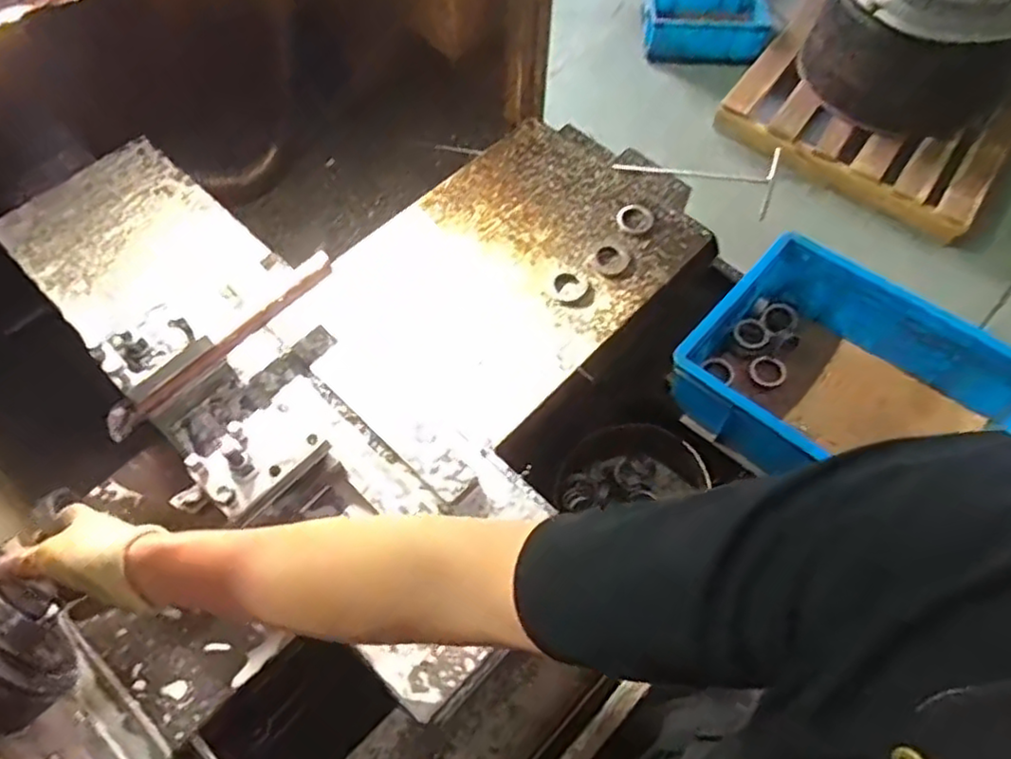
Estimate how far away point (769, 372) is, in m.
0.877
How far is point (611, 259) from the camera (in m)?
0.818
